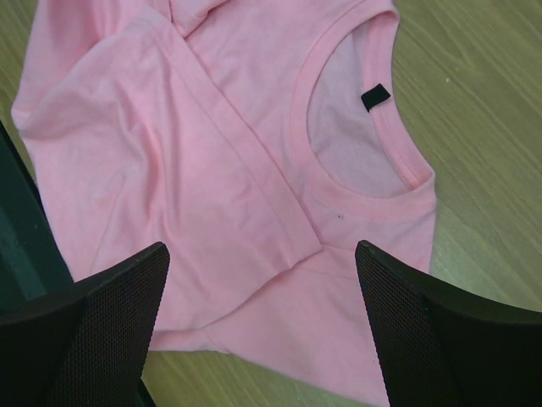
From the camera's viewpoint, the farther of point 3,264 and point 336,298 is point 3,264.
The distance from the camera to point 378,208 comes out to 0.271 m.
The distance from the camera to point 162,91 is 0.307 m.
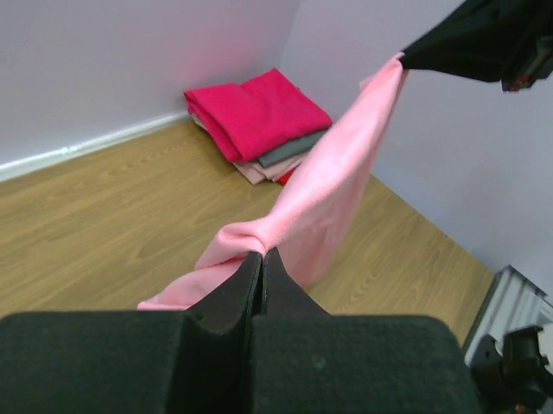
From the camera's viewpoint, the farther of point 29,26 and point 272,222 is point 29,26.
The distance from the camera to point 66,224 comes out to 0.516 m.
The distance from the camera to point 193,83 is 0.730 m.
